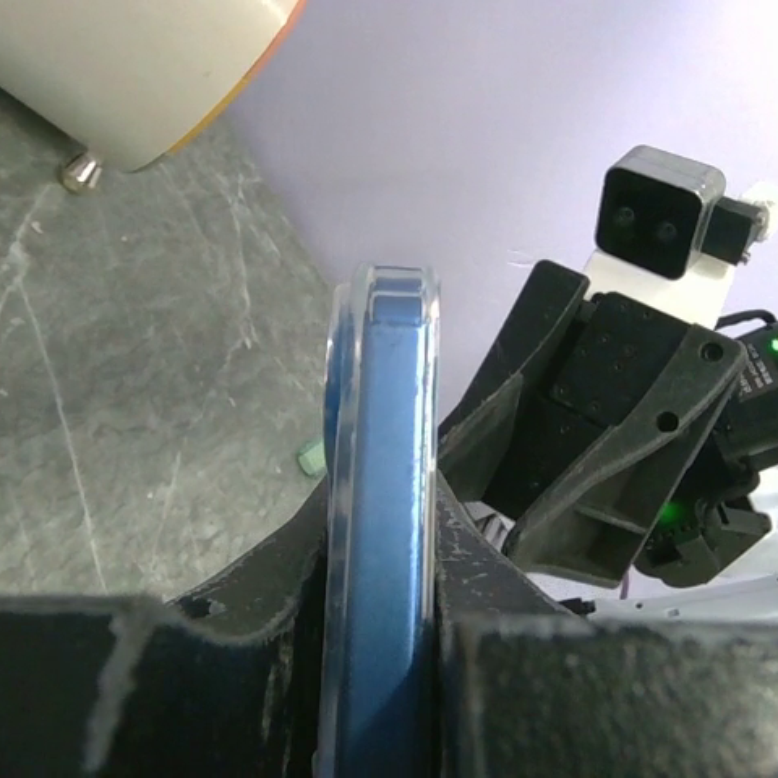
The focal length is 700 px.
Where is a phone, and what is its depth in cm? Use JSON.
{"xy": [384, 470], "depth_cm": 7.2}
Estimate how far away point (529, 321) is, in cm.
26.8
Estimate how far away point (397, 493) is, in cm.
7.2
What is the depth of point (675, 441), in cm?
24.9
